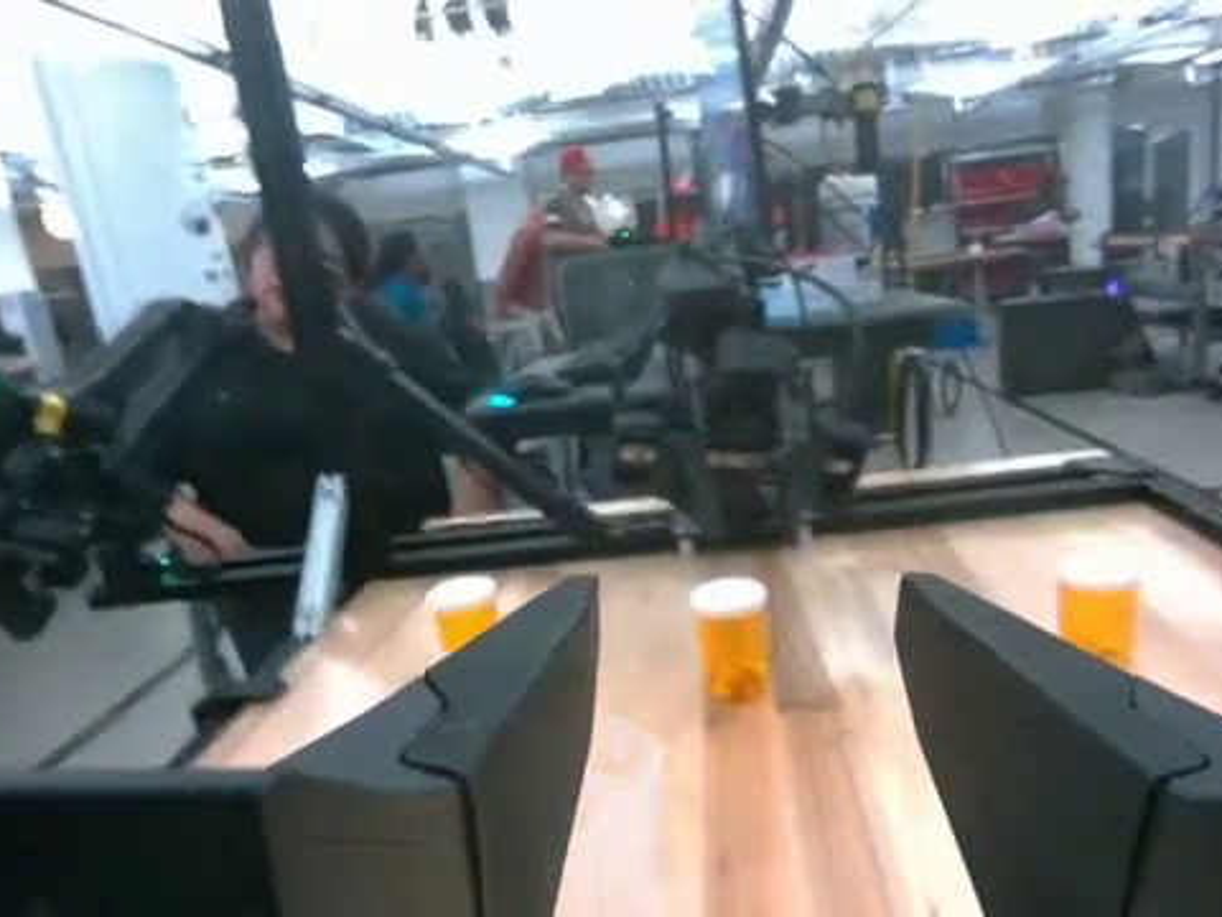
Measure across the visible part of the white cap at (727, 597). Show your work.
Actual span ≈ 4.6 cm
Edges: (691, 597), (765, 597)
Span in pixels = 765 − 691 = 74 px
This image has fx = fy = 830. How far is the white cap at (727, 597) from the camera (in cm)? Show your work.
Depth = focal length × actual span ÷ span in pixels = 830 × 4.6 ÷ 74 = 51.6 cm
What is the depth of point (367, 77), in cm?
411.2
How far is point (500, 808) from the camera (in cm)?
6.6
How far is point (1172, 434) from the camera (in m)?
3.638
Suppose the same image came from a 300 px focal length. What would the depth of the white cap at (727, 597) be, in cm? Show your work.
Depth = focal length × actual span ÷ span in pixels = 300 × 4.6 ÷ 74 = 18.6 cm
